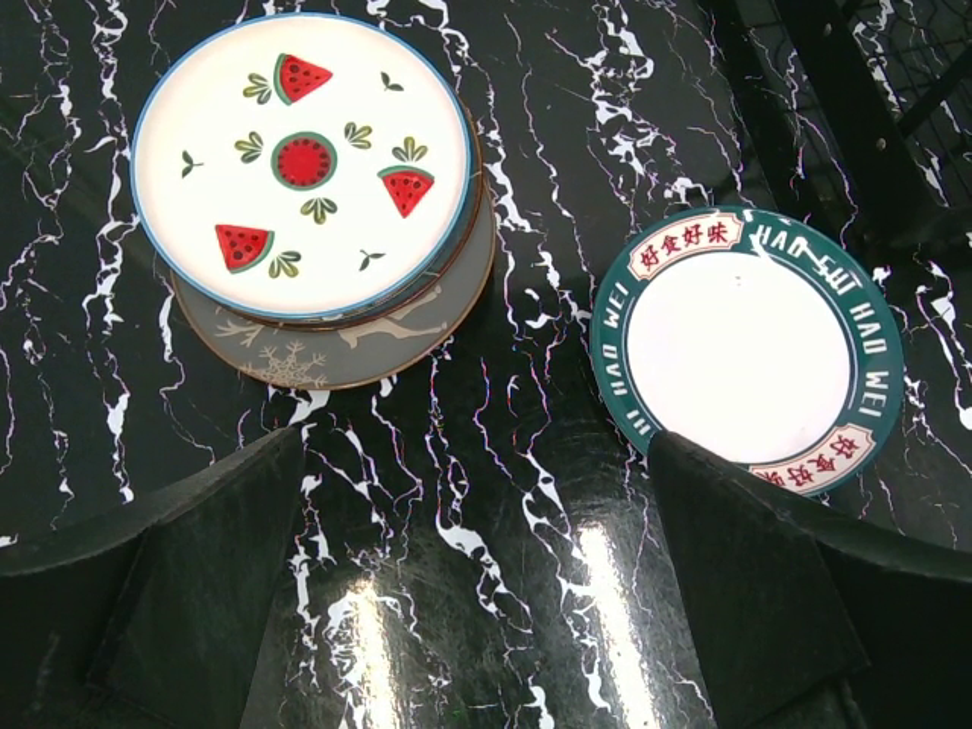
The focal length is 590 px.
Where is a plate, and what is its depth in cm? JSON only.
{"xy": [744, 337], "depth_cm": 39.4}
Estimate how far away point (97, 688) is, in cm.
7.0
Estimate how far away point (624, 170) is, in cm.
43.8
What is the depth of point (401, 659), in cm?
34.6
